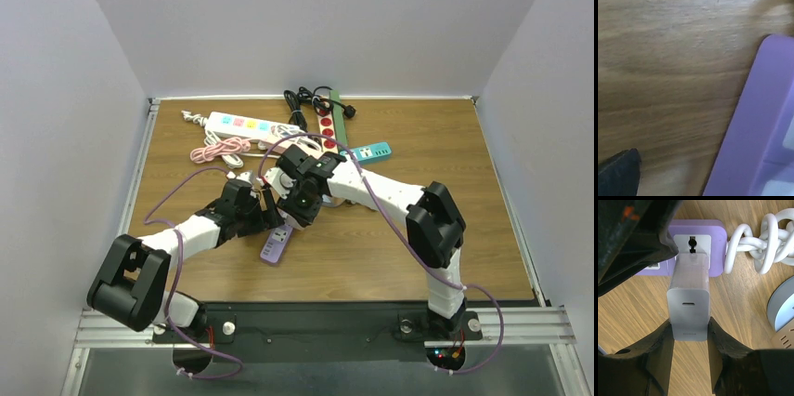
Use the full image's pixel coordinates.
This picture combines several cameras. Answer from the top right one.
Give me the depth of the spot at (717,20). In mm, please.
Somewhere near 155 millimeters.
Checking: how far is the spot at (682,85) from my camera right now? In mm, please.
Estimated at 157 millimeters.
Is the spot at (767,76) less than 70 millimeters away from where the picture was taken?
No.
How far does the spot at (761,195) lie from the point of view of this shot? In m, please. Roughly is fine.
I'd estimate 0.15 meters.
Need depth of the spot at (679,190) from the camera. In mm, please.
Somewhere near 170 millimeters.
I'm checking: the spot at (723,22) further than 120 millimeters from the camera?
Yes.
